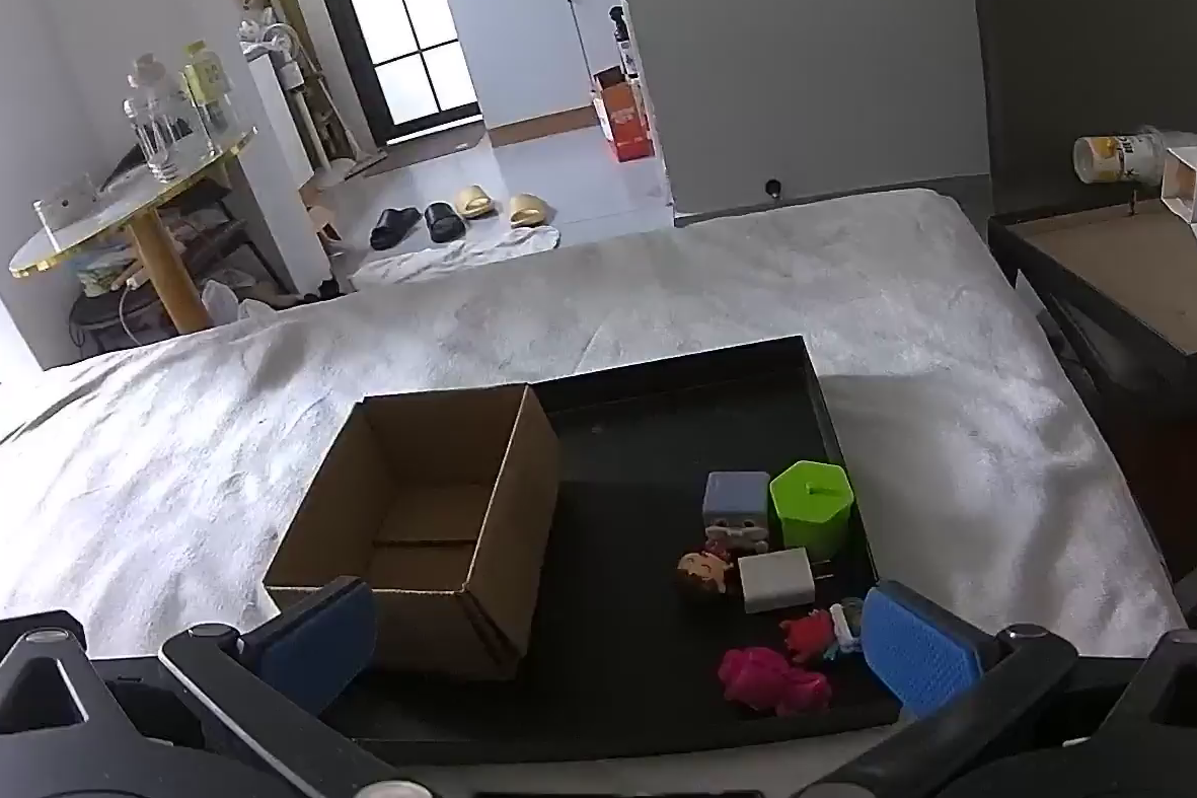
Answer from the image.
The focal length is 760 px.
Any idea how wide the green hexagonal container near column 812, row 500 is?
52 mm
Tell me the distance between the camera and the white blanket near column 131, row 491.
817 mm
